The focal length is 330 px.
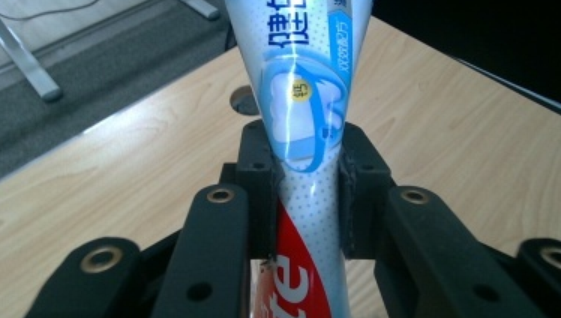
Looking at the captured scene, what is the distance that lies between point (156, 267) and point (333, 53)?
69 millimetres

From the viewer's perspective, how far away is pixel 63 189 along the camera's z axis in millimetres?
302

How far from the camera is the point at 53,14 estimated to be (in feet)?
4.652

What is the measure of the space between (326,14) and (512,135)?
369mm

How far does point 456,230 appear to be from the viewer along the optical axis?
65mm

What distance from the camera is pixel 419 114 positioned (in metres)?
0.373

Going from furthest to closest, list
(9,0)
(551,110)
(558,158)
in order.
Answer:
1. (9,0)
2. (551,110)
3. (558,158)

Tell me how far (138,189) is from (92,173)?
52mm

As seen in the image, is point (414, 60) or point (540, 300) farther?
point (414, 60)

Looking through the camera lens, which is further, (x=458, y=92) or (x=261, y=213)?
(x=458, y=92)

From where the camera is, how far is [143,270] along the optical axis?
63 mm

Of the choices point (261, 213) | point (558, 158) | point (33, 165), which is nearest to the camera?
point (261, 213)

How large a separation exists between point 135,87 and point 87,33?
414 mm

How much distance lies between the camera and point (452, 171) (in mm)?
332

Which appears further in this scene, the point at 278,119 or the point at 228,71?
the point at 228,71

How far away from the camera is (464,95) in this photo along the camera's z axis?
0.394 metres

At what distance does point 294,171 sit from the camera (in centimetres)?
8.8

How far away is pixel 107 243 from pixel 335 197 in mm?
56

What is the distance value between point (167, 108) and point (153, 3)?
4.584ft

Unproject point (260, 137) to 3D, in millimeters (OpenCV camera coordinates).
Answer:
(-6, -7, 97)

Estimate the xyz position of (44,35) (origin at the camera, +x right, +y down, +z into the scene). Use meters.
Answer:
(-0.994, -0.521, 1.342)

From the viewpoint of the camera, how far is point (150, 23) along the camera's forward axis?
1.418m

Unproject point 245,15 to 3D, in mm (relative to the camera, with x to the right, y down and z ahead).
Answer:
(-10, -40, 90)
